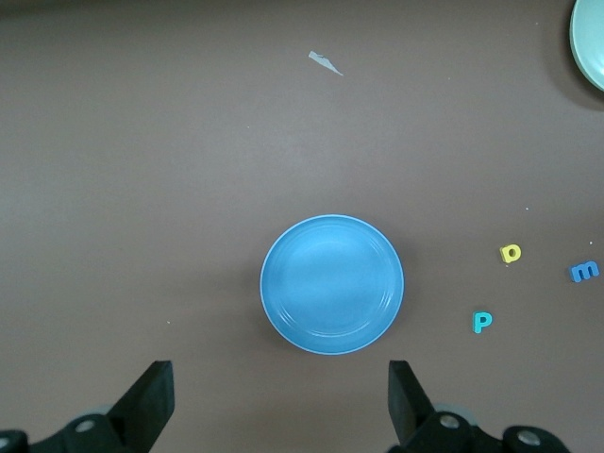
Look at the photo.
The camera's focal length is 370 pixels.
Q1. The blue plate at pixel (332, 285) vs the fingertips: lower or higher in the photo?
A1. higher

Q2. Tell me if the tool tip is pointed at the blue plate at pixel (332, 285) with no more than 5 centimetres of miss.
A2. no

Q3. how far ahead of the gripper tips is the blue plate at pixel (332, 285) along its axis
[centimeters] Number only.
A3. 35.3

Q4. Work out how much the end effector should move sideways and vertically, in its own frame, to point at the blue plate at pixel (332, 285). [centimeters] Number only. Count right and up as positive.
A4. [4.9, -4.7]

